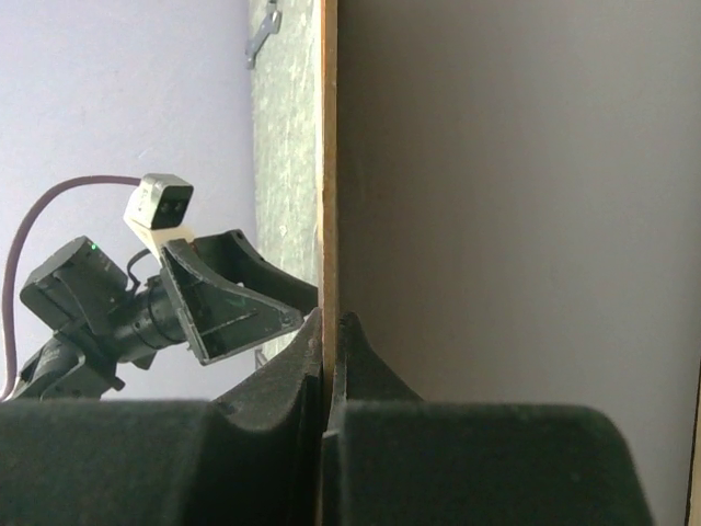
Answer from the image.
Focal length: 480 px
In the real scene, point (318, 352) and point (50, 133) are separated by 790 millimetres, point to point.
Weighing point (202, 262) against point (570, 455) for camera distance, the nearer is point (570, 455).
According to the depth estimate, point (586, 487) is 30 millimetres from the camera.
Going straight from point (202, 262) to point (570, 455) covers 375 millimetres.
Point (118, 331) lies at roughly 420 millimetres from the camera.
